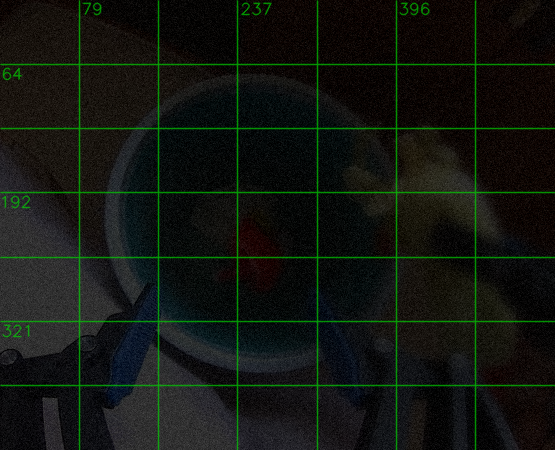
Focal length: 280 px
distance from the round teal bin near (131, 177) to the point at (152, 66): 26.6 in.
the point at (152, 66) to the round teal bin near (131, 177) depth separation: 18.2 in.
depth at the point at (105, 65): 25.6 in.
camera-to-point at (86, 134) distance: 23.6 in.
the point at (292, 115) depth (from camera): 10.9 in.
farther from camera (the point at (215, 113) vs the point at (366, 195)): The point at (215, 113).
